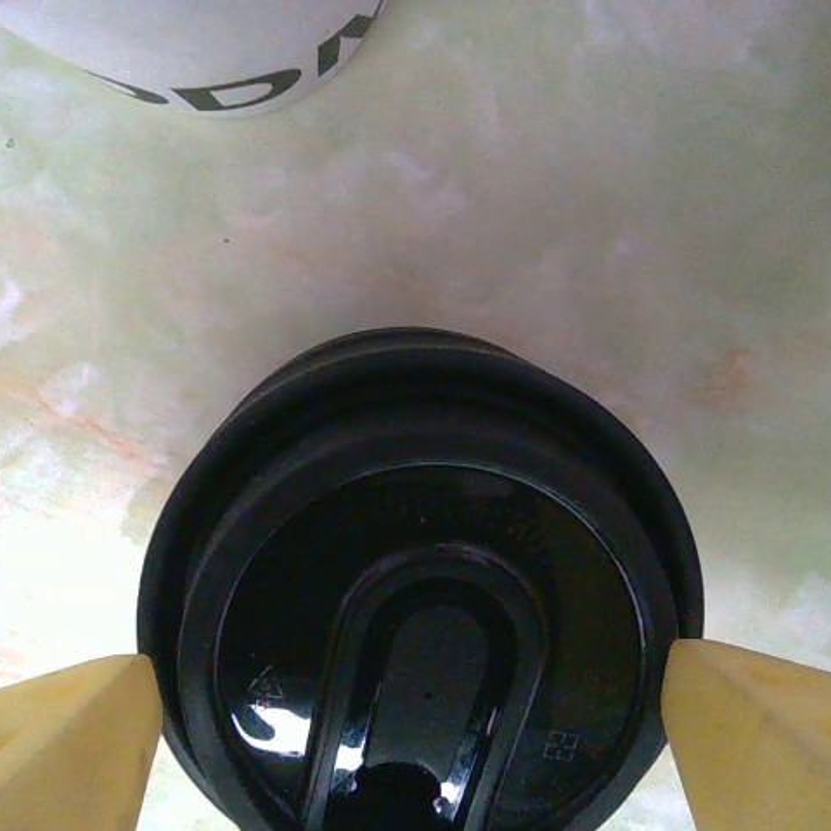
Q: fingertips to the takeout coffee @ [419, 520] under 1 centimeter? (Y/N)
A: N.
